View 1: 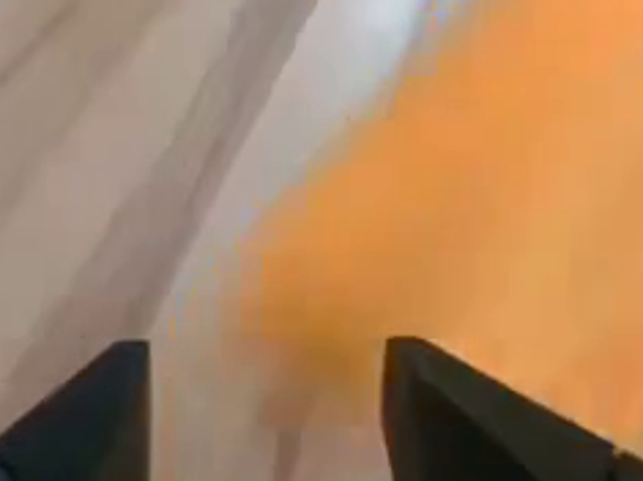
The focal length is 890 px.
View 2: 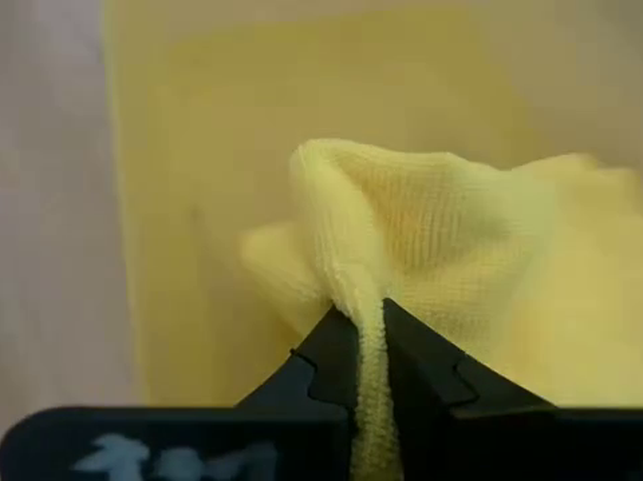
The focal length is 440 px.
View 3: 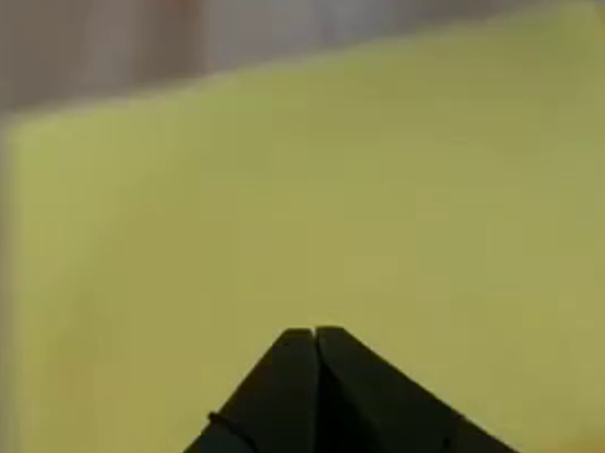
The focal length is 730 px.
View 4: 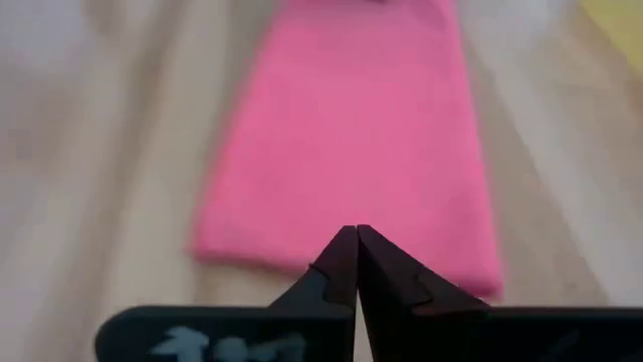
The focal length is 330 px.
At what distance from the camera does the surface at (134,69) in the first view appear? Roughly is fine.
Around 278 mm
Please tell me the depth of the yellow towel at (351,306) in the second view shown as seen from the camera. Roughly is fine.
Around 93 mm
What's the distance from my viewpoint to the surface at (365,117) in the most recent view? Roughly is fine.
Around 205 mm
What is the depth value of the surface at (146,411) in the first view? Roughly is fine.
Around 91 mm
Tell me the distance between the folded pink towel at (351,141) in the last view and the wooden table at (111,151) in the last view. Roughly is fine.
Around 136 mm
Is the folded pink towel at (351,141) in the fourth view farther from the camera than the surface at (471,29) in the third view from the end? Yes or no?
No
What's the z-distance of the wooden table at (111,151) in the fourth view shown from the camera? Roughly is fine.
Around 180 mm
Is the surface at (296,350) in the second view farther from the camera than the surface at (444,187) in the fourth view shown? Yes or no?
No
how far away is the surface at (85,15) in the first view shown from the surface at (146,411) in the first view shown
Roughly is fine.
Around 220 mm
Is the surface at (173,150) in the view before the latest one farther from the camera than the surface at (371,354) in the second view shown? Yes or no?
Yes
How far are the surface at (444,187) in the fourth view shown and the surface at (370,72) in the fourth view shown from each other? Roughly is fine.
Around 98 mm
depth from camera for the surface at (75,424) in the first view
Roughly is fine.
Around 77 mm
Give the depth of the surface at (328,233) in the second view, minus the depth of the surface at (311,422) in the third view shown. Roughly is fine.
33 mm
